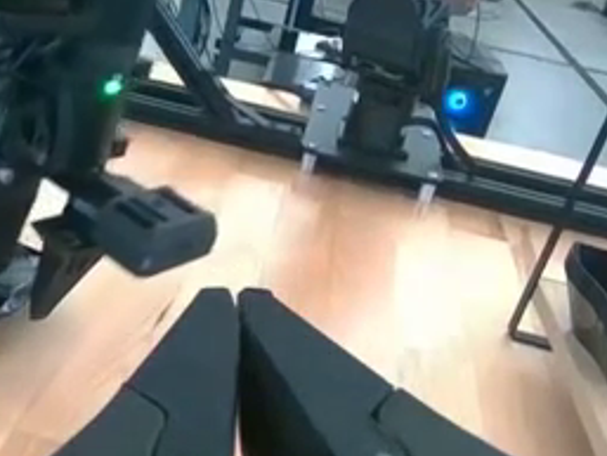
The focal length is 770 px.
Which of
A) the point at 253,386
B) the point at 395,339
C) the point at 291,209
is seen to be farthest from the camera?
the point at 291,209

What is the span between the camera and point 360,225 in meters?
0.575

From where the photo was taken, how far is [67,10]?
281 mm

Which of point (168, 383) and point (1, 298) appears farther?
point (1, 298)

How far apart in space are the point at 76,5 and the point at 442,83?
42.4 cm

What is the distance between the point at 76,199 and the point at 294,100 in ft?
1.420

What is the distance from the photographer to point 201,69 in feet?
2.181

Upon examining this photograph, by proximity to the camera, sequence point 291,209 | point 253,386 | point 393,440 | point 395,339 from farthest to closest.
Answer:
1. point 291,209
2. point 395,339
3. point 253,386
4. point 393,440

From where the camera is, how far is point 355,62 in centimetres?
62.8

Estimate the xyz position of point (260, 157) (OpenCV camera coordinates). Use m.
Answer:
(-0.037, -0.058, 0.649)

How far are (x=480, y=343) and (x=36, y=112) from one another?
0.934 ft

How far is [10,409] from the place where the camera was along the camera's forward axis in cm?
33.1

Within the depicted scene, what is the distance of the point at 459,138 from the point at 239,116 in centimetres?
20.6

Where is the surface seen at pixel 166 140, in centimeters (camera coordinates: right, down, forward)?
(-11.5, -7.3, 64.6)

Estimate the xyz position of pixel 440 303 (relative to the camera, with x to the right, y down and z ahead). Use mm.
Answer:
(80, 46, 501)

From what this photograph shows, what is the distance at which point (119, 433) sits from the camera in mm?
66

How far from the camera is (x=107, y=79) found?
1.033 feet

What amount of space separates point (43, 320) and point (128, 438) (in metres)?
0.352

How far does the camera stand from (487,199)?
2.112 feet

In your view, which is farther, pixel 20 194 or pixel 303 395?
pixel 20 194

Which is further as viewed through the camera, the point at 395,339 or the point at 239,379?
the point at 395,339

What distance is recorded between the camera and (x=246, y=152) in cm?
65.4

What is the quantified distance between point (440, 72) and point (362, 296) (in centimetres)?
24.1
